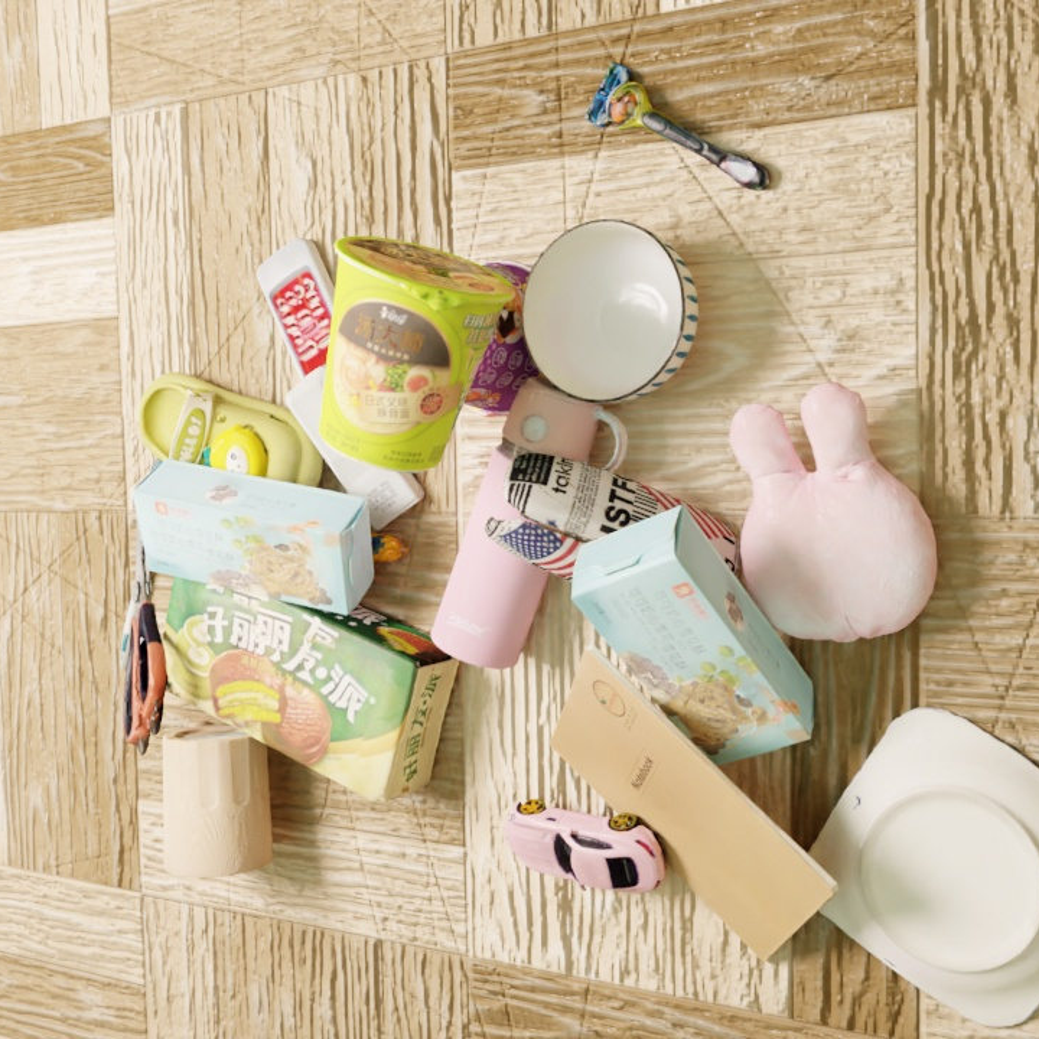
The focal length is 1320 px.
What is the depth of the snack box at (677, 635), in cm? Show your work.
Opposite edges: (613, 532), (780, 749)
Real span across the line of sight ≈ 16.9 cm
Apparent span = √((780 - 613)² + (749 - 532)²) = 274 px
Distance = focal length · real span / apparent span = 1320 · 16.9 / 274 = 81.4 cm
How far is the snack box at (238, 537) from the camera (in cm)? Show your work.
Opposite edges: (135, 511), (373, 560)
Real span across the line of sight ≈ 18.0 cm
Apparent span = √((373 - 135)² + (560 - 511)²) = 243 px
Distance = focal length · real span / apparent span = 1320 · 18.0 / 243 = 97.8 cm
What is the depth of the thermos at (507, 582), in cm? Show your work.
Opposite edges: (584, 401), (453, 658)
Real span across the line of sight ≈ 19.8 cm
Apparent span = √((584 - 453)² + (658 - 401)²) = 288 px
Distance = focal length · real span / apparent span = 1320 · 19.8 / 288 = 90.8 cm
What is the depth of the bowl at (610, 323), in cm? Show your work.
Opposite edges: (610, 219), (610, 403)
Real span across the line of sight ≈ 12.0 cm
Apparent span = 403 - 219 = 184 px
Distance = focal length · real span / apparent span = 1320 · 12.0 / 184 = 86.1 cm
